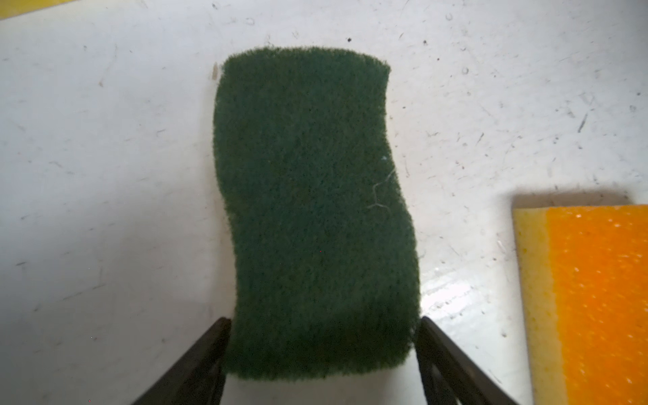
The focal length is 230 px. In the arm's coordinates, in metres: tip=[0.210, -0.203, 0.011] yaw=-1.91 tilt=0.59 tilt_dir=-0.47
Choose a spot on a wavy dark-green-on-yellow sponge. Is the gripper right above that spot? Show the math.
Wavy dark-green-on-yellow sponge: at (327, 309)
Where the gripper would land: (320, 329)
Offset right in the picture ≈ 0.002 m
Offset up in the picture ≈ 0.013 m
Picture right, in the arm's axes = (cos(yaw), sin(yaw)) = (cos(-1.91), sin(-1.91)) = (-0.333, -0.943)
Picture up, in the arm's axes = (-sin(yaw), cos(yaw)) = (0.943, -0.333)
Move = offset right × picture right + offset up × picture up = 0.002 × (-0.333, -0.943) + 0.013 × (0.943, -0.333) = (0.012, -0.006) m
Goal = tip + move = (0.210, -0.203) + (0.012, -0.006) = (0.222, -0.209) m
Length of the move = √(0.012² + (-0.006)²) = 0.013 m
Lined up (within 0.02 m)? 0.013 < 0.02, so yes
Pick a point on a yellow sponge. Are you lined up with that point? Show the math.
Yellow sponge: at (581, 246)
Where the gripper would land: (320, 329)
Offset right in the picture ≈ 0.104 m
Offset up in the picture ≈ 0.031 m
Picture right, in the arm's axes = (cos(yaw), sin(yaw)) = (cos(-1.91), sin(-1.91)) = (-0.333, -0.943)
Picture up, in the arm's axes = (-sin(yaw), cos(yaw)) = (0.943, -0.333)
Move = offset right × picture right + offset up × picture up = 0.104 × (-0.333, -0.943) + 0.031 × (0.943, -0.333) = (-0.005, -0.108) m
Goal = tip + move = (0.210, -0.203) + (-0.005, -0.108) = (0.205, -0.311) m
Length of the move = √((-0.005)² + (-0.108)²) = 0.108 m
Lined up (within 0.02 m)? 0.108 ≥ 0.02, so no
